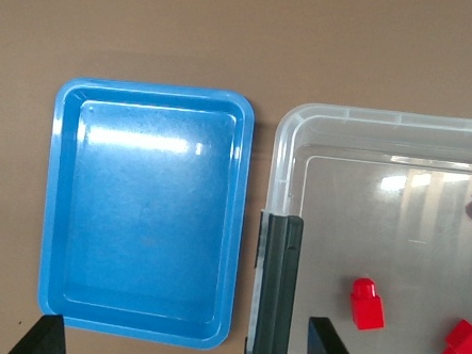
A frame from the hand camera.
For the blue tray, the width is 264 millimetres.
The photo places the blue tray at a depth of 561 millimetres.
